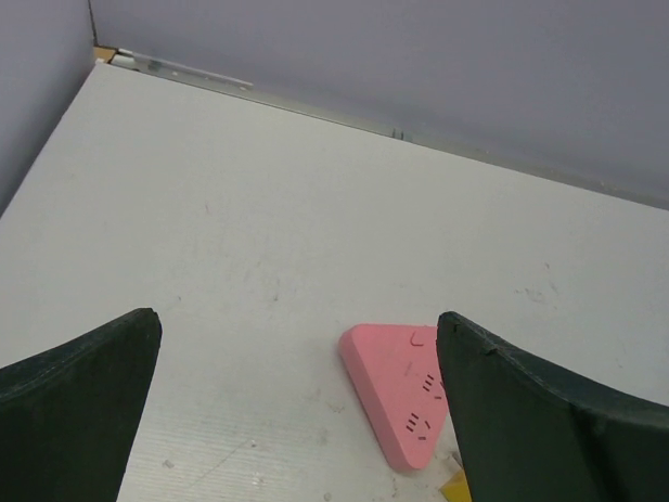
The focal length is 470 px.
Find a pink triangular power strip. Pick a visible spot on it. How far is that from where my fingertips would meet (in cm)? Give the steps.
Where the fingertips would meet: at (296, 319), depth ~ 14.9 cm
Pink triangular power strip: at (387, 351), depth ~ 43.2 cm
Forward = object depth - fingertip depth = 43.2 - 14.9 = 28.3 cm
Right of the fingertips ~ 7.4 cm
Down from the fingertips ~ 6.2 cm
Straight-line distance = sqrt(forward**2 + right**2 + down**2) = sqrt(28.3**2 + 7.4**2 + 6.2**2) = 29.9 cm
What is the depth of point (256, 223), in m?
0.531
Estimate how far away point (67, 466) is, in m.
0.095
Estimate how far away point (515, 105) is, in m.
0.624
